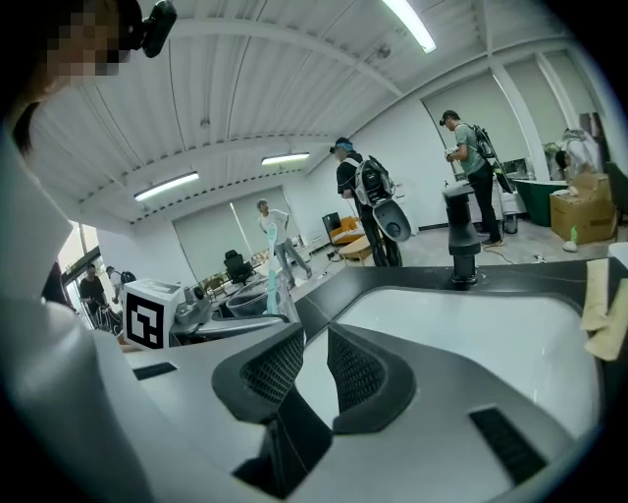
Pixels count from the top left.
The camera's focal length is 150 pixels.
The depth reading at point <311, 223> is five hundred twelve centimetres.
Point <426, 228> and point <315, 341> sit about three hundred fifty-eight centimetres from each other.
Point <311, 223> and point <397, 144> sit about three hundred forty-six centimetres from each other.
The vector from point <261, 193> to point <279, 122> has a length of two hundred fifty-two centimetres.
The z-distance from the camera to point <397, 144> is two hundred fifty-three centimetres.
